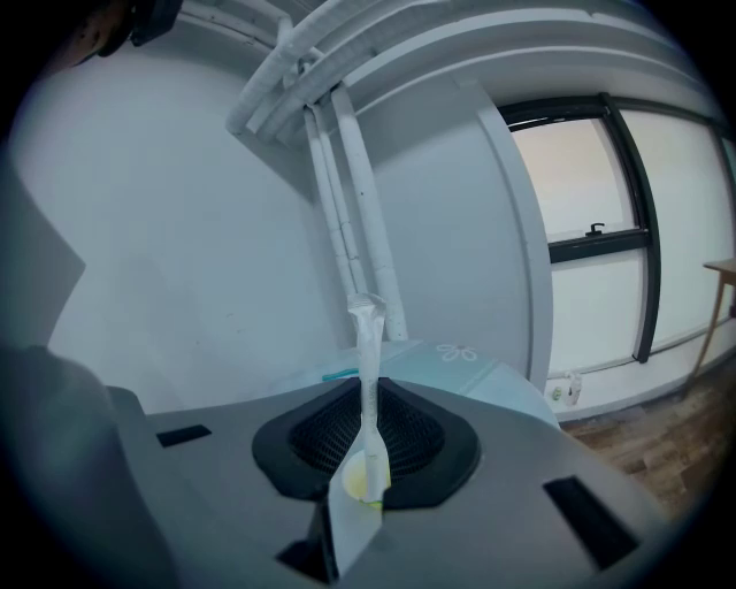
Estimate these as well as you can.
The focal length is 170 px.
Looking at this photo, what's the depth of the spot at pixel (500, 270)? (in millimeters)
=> Maybe 622 millimeters.
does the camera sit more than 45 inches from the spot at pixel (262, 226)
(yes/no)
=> No
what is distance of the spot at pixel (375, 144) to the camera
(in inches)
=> About 28.8 inches from the camera.
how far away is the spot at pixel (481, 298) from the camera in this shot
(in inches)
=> Close to 27.0 inches.
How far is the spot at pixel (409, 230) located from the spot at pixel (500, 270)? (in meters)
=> Somewhere around 0.435 meters.
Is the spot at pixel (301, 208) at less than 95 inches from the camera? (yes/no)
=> Yes
